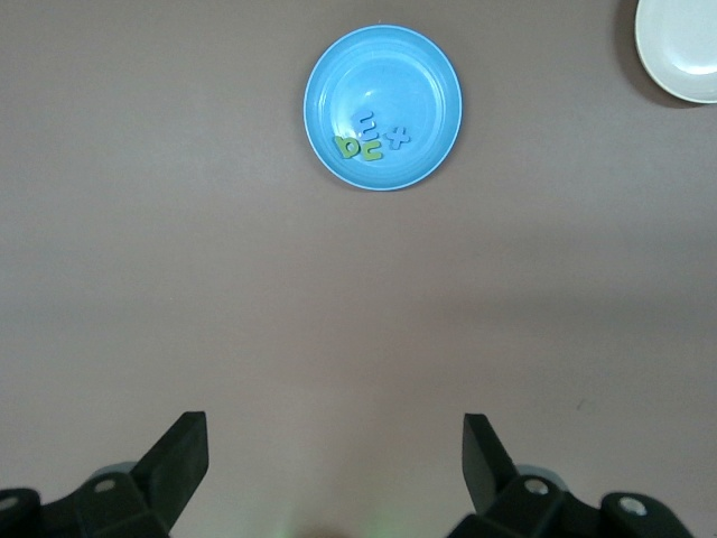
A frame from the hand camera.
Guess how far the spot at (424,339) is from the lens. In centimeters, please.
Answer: About 62.7 cm.
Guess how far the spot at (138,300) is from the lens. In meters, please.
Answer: The camera is 0.635 m from the spot at (138,300).
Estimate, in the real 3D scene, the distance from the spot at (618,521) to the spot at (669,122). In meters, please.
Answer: Roughly 0.629 m.
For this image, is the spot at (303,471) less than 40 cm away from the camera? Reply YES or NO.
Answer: NO
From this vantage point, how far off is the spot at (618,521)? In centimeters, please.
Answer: It's roughly 9.1 cm from the lens.
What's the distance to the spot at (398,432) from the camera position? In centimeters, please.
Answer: 65.7 cm, roughly.
